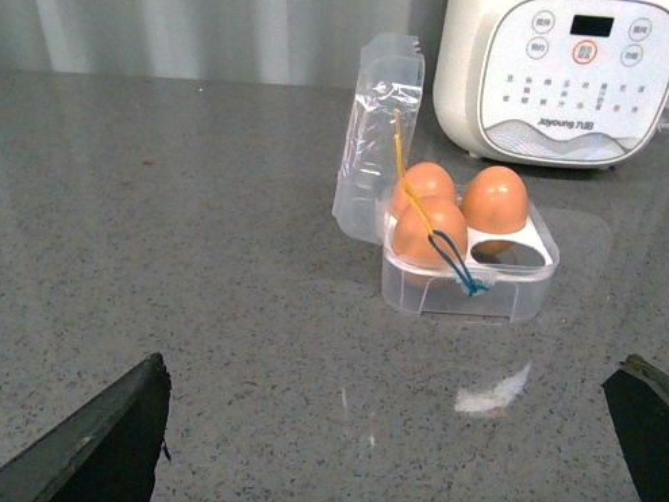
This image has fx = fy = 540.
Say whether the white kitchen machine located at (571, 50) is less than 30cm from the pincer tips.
no

